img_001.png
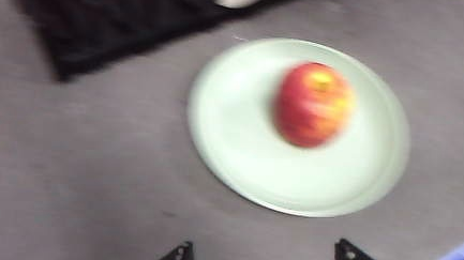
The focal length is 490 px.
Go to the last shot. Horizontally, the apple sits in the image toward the right.
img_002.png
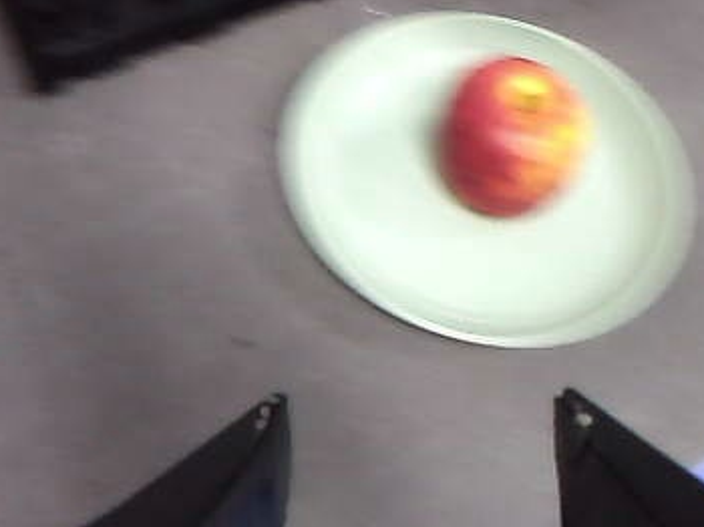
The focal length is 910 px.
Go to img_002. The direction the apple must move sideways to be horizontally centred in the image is left.
